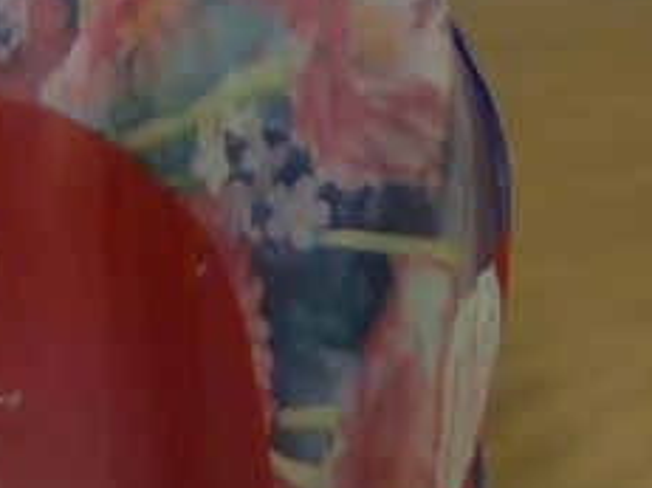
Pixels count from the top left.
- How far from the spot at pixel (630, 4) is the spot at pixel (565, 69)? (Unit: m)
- About 0.045 metres apart.
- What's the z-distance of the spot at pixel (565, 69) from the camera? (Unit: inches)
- Its depth is about 13.9 inches.
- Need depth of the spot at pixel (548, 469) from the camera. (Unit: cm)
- 32.5 centimetres or so.
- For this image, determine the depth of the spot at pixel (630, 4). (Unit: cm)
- 37.2 centimetres from the camera.
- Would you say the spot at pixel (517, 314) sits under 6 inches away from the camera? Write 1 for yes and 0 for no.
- 0
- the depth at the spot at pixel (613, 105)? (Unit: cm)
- Roughly 36.2 centimetres from the viewpoint.
